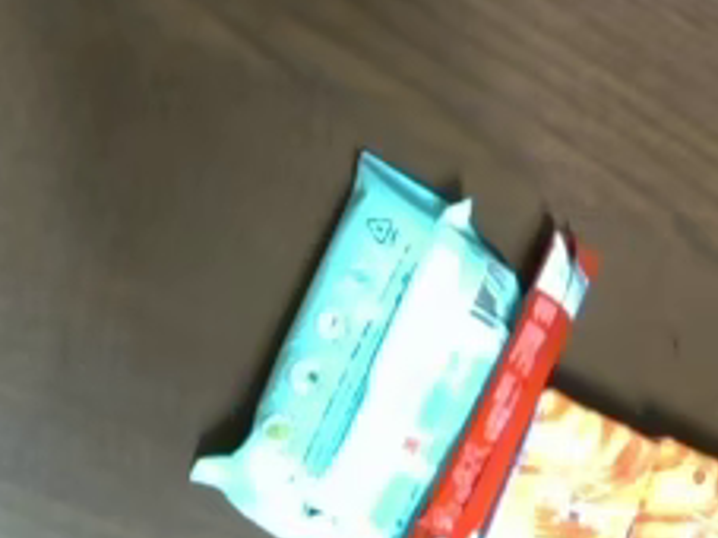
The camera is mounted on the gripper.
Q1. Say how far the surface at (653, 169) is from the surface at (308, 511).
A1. 192 mm

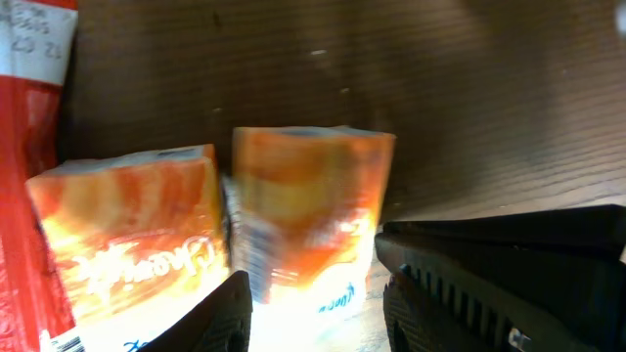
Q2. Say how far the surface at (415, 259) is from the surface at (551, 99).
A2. 108 mm

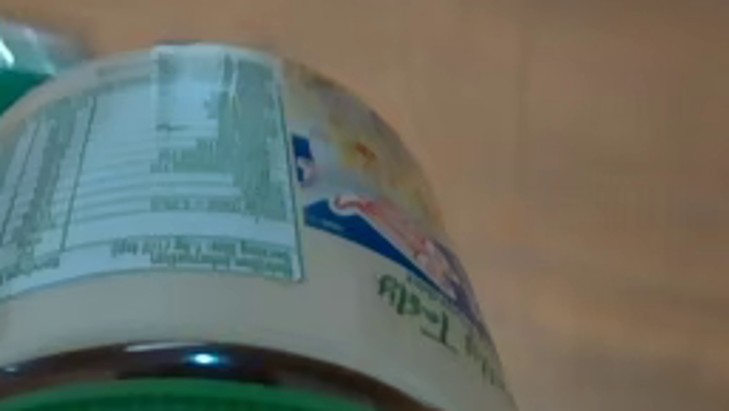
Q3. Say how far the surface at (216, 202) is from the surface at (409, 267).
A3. 18 mm

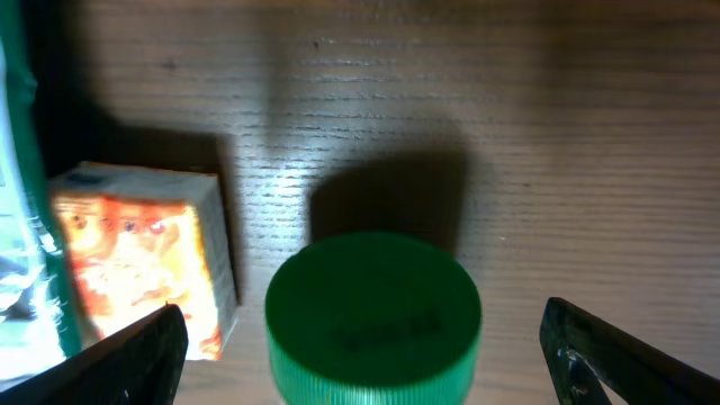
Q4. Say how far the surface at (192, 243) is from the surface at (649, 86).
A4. 150 mm

